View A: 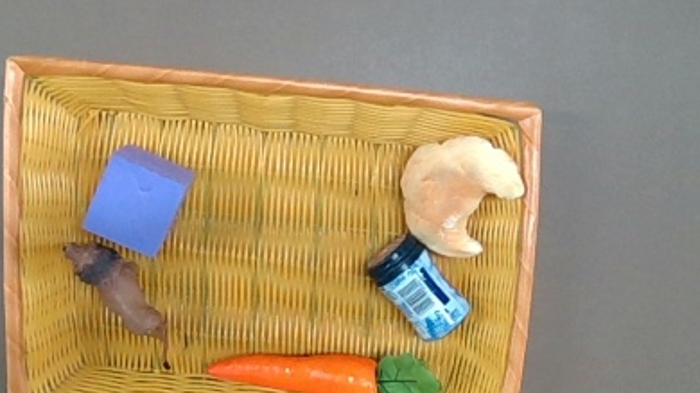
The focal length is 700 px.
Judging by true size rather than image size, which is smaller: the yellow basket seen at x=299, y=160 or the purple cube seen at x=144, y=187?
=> The purple cube.
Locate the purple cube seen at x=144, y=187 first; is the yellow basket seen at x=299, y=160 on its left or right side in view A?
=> Right.
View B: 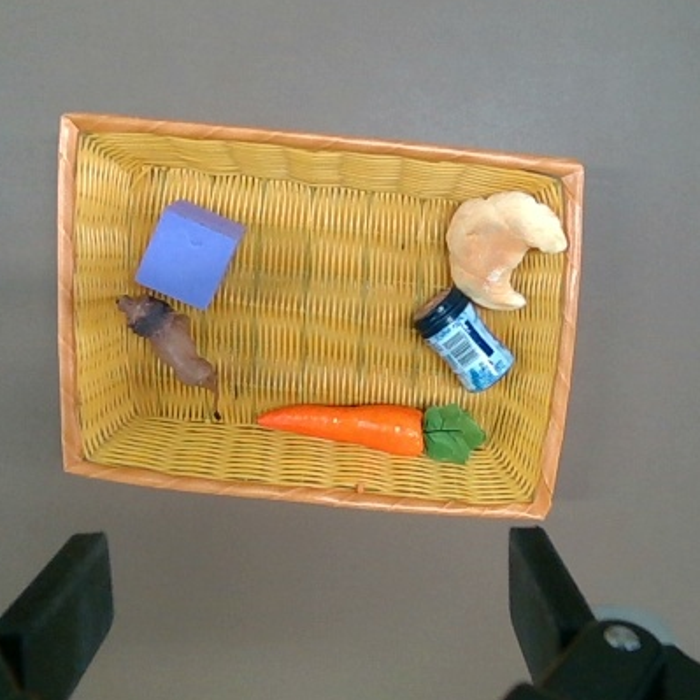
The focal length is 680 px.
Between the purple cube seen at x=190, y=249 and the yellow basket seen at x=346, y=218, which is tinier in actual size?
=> The purple cube.
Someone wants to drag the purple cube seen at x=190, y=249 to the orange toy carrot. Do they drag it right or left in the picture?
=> Right.
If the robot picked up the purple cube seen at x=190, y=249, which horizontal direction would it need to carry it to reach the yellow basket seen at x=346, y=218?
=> Right.
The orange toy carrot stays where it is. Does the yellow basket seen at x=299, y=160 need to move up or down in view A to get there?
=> Down.
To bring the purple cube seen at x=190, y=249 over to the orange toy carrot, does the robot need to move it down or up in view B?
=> Down.
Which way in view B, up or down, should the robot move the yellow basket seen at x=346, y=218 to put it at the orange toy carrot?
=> Down.
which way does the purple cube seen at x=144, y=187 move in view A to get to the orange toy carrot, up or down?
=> Down.
